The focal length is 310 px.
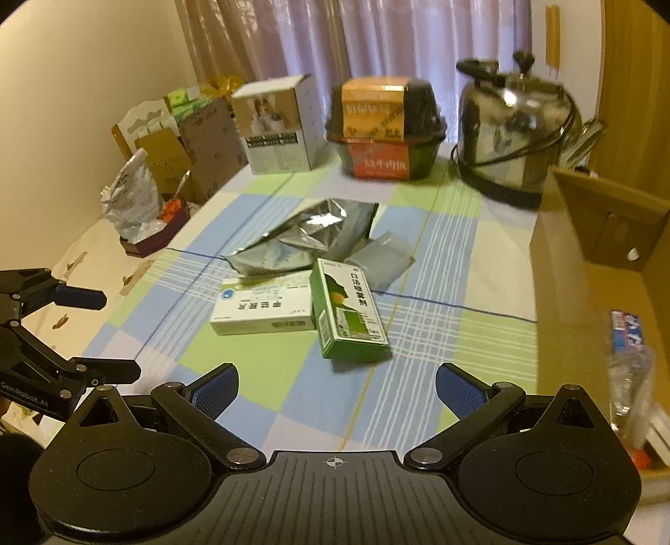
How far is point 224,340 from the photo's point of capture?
34.8cm

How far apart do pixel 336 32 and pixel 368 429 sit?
1514 mm

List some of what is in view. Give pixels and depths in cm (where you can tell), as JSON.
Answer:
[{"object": "crinkly silver foil bag", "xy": [306, 241], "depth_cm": 35.4}, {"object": "green cardboard box", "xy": [350, 310], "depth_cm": 30.3}, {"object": "crumpled clear plastic bottle", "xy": [630, 369]}]

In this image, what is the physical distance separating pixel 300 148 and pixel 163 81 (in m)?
1.625

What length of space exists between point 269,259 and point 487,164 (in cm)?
35.4

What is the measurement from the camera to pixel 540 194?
39.5cm

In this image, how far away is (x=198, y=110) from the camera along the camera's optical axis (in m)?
1.031

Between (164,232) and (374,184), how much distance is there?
2.634 ft

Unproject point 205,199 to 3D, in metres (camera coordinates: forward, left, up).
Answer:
(1.179, 0.536, 0.377)

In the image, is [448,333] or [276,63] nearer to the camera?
[448,333]

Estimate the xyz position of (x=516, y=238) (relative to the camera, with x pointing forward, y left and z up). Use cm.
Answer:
(38.9, -25.8, 7.5)

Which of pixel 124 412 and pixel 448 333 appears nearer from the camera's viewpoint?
pixel 124 412

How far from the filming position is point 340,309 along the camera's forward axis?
11.77 inches

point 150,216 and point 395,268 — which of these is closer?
point 395,268

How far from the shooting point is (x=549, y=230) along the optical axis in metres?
0.280

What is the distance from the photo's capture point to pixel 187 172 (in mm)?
1077

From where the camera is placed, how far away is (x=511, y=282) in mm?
342

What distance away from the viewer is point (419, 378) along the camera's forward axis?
28.5 cm
